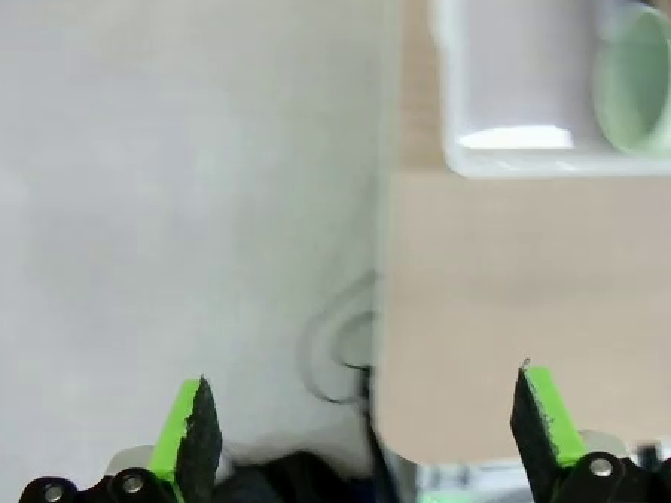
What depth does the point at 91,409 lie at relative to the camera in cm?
130.2

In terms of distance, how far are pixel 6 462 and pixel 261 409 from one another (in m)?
0.863

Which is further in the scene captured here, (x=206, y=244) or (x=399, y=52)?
(x=206, y=244)

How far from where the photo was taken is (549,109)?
1.038 ft

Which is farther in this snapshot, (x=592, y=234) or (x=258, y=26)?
(x=258, y=26)

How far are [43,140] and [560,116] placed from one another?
1254 mm

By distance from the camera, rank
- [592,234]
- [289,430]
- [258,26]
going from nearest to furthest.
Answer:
[592,234], [258,26], [289,430]

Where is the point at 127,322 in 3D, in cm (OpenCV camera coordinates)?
(-51.3, 17.7, 125.8)

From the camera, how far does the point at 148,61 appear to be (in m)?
1.157

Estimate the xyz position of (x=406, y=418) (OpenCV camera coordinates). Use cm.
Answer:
(4.8, 11.5, 35.5)

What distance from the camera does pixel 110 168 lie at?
47.23 inches

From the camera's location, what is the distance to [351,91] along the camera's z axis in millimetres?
1153

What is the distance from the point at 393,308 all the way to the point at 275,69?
936 millimetres

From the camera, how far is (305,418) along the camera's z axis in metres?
1.283

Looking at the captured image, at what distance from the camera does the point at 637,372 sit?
344 mm

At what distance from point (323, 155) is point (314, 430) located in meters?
0.665

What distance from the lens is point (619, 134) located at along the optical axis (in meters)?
0.296
